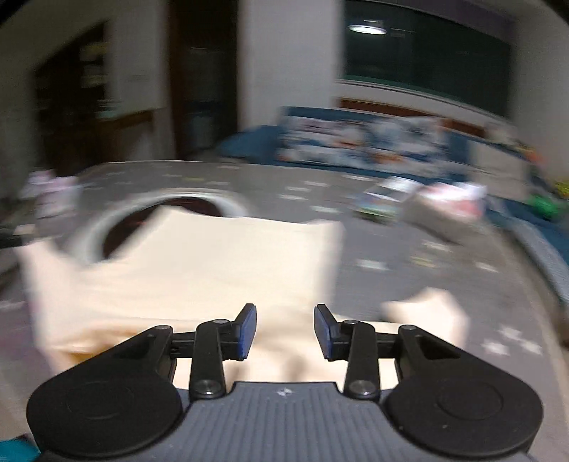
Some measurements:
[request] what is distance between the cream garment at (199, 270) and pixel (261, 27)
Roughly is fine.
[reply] Approx. 229 cm.
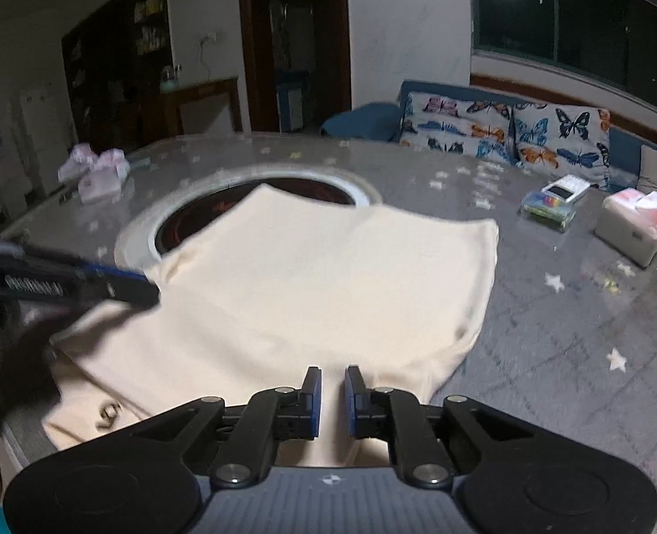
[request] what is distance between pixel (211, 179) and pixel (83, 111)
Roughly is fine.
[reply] Approx. 443 cm.
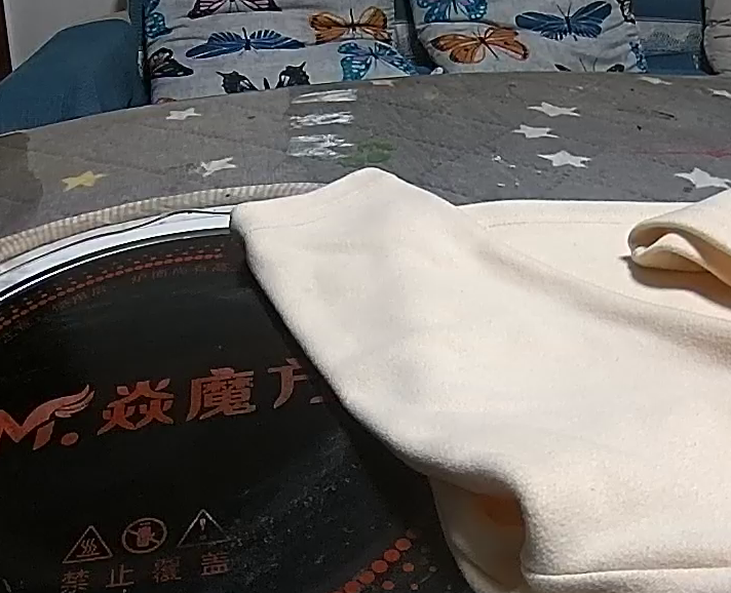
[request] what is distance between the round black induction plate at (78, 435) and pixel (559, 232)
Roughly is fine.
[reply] Approx. 19 cm.
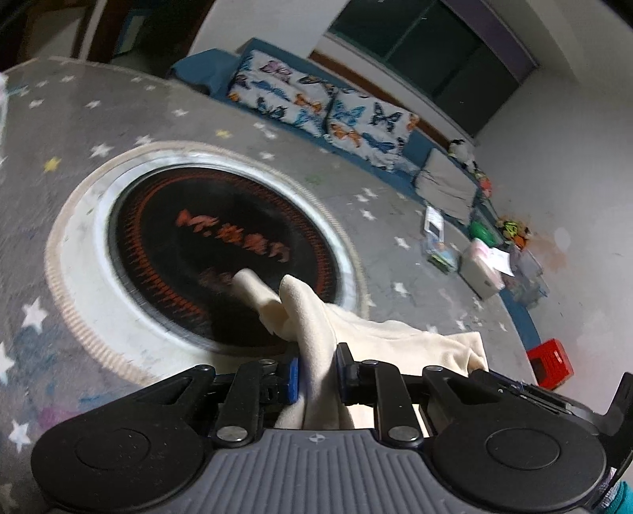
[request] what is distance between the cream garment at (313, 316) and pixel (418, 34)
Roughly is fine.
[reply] Approx. 311 cm.
